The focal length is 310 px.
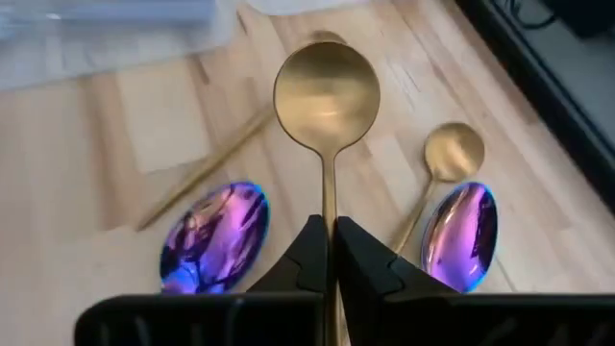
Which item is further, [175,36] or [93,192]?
[175,36]

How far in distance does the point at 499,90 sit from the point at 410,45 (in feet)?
0.269

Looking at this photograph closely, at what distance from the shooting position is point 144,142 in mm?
179

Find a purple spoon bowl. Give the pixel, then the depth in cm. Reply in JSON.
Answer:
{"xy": [213, 236], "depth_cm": 14.0}

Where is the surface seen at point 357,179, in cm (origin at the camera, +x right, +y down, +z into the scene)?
(3.3, 0.3, 19.6)

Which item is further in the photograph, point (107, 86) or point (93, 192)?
point (107, 86)

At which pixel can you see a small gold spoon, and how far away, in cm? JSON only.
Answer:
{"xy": [452, 152], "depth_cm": 20.8}

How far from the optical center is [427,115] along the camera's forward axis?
8.99 inches

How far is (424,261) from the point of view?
0.578 feet

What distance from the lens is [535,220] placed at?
0.209m

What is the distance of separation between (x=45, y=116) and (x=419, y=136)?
232mm

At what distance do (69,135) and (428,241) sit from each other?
0.211 meters

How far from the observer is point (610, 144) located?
0.750ft

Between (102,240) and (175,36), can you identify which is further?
(175,36)

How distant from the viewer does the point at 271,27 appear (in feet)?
0.766

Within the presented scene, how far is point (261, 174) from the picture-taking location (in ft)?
0.609

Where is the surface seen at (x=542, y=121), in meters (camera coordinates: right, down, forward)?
(0.192, -0.043, 0.249)

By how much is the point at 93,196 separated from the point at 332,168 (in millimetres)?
132

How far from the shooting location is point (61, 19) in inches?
7.64
